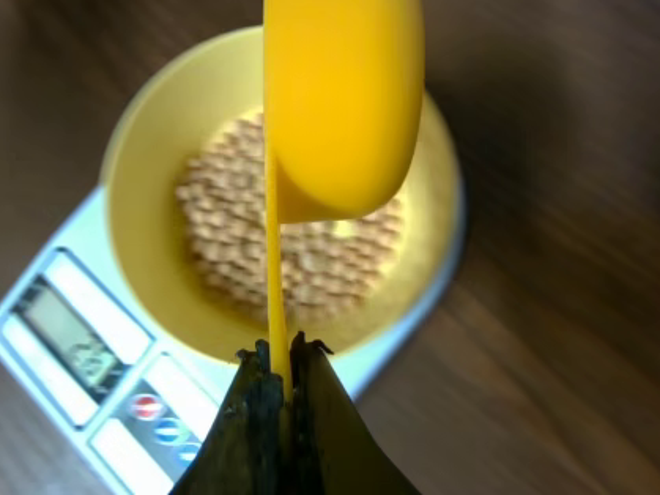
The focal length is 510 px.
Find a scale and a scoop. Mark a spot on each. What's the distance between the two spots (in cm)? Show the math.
Scale: at (128, 391), depth ≈ 22.6 cm
Scoop: at (342, 5), depth ≈ 9.7 cm
Difference across the image ≈ 14.2 cm
Depth difference = 22.6 - 9.7 = 12.9 cm
Straight-line distance = √(difference across the image² + depth difference²) = √(14.2² + 12.9²) = 19.2 cm
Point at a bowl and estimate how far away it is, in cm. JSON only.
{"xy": [205, 90], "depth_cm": 20.0}
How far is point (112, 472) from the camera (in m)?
0.223
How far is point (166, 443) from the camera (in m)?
0.219
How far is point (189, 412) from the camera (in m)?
0.218
